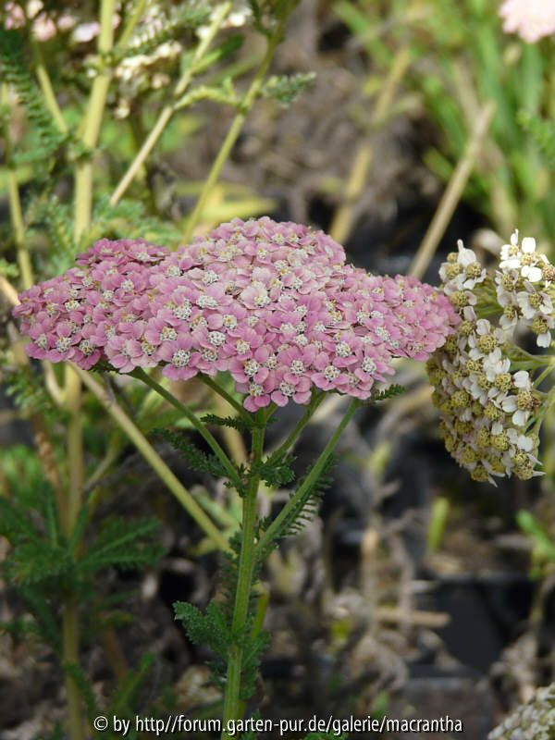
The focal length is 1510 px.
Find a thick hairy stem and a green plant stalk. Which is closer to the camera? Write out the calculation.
Thick hairy stem: pixel (241, 588), depth ≈ 28.1 cm
Green plant stalk: pixel (233, 130), depth ≈ 35.9 cm
Depths: 28.1 < 35.9
Closer: thick hairy stem
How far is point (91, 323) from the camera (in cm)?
26.8
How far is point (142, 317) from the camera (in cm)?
26.7
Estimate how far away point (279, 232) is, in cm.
28.8
